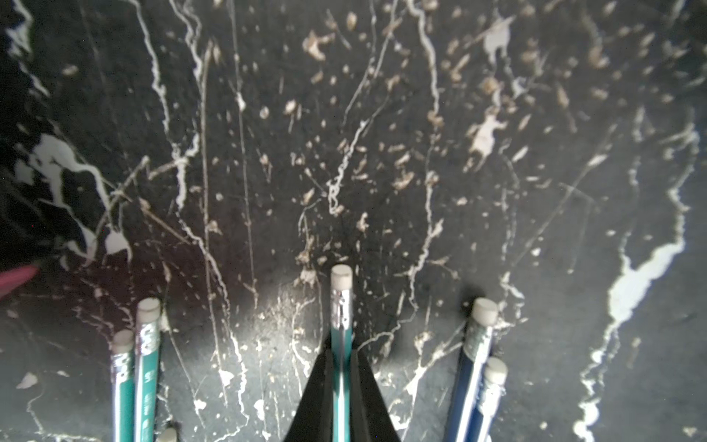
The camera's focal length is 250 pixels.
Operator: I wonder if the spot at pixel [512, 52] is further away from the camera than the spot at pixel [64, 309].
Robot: no
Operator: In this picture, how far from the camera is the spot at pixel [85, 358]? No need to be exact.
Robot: 11 cm
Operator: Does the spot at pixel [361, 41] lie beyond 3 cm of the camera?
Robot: yes
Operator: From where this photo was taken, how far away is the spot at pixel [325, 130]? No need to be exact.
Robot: 7 cm
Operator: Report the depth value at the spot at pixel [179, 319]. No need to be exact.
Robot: 10 cm
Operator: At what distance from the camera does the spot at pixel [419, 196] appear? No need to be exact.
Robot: 8 cm
